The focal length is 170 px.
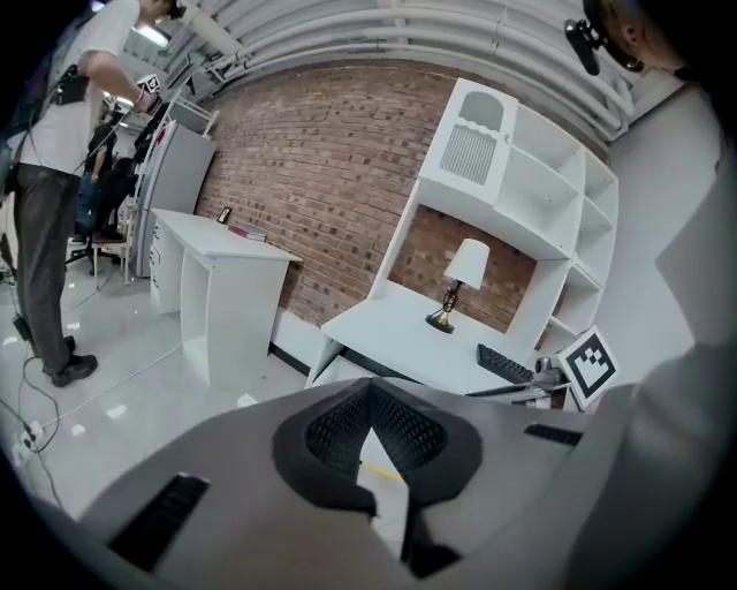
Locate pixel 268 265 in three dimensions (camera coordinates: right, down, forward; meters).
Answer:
(-0.511, -0.149, 0.812)

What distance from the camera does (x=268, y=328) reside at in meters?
1.02

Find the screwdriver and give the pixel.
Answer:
[380, 469]

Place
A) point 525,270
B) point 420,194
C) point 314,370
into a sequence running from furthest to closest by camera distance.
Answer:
point 525,270
point 420,194
point 314,370

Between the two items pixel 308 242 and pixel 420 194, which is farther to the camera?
pixel 308 242

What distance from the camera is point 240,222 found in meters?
1.16

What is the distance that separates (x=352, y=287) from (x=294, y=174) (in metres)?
0.89

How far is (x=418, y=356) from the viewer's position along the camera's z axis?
367mm

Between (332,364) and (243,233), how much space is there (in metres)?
1.07

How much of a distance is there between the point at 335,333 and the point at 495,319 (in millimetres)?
926

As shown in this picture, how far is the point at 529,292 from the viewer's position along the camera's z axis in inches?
27.11

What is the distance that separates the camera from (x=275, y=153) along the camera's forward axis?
1019 millimetres

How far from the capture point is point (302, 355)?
1.17m

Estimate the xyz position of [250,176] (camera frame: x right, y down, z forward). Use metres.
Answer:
(-0.966, -0.962, 1.095)

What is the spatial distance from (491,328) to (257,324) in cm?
127.9

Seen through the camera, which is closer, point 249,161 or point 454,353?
point 454,353

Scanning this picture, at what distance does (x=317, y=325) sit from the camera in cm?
110.5

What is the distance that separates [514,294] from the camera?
79.8cm
